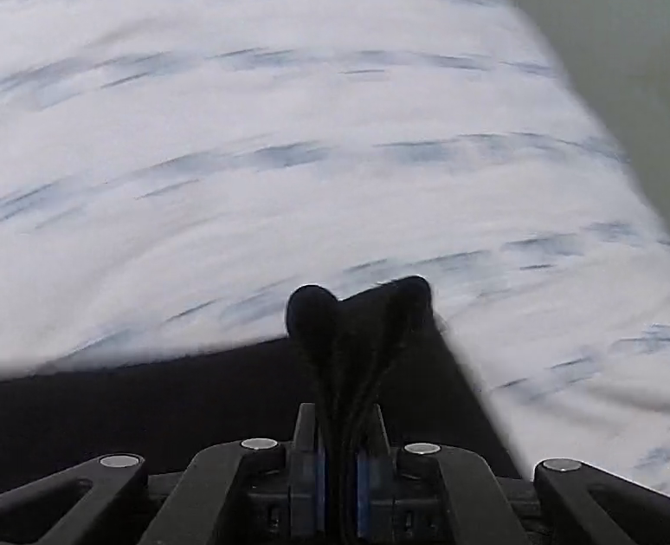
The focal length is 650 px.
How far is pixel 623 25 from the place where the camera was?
2.053ft

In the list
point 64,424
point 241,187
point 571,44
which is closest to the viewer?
point 64,424

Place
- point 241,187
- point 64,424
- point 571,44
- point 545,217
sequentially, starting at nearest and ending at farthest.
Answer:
point 64,424, point 241,187, point 545,217, point 571,44

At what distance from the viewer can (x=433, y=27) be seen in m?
0.36

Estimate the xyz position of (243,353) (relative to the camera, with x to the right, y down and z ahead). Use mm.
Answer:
(-30, 26, 208)

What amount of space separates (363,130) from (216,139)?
7.1 cm

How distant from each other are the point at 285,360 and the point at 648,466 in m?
0.17

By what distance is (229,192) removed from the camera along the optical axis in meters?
0.25

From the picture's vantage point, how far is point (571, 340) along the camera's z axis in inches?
10.79

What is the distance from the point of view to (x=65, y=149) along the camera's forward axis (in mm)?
229

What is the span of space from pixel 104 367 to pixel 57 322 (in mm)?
22

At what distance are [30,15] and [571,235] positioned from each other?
283mm

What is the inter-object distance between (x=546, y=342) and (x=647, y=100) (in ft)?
1.57

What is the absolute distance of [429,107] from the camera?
12.56 inches

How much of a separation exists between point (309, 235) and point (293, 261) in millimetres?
15

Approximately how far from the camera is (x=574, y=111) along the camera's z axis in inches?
14.73

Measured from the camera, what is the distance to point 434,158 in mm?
300

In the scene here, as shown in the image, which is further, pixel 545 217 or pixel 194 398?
pixel 545 217

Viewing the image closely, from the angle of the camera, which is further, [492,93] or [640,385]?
[492,93]

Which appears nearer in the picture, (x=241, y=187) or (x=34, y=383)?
(x=34, y=383)

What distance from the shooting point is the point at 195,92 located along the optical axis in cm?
26.8

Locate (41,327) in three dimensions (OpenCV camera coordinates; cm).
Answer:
(-9.3, 1.8, 19.0)

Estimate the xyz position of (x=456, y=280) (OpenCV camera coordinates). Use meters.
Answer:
(0.051, 0.003, 0.267)
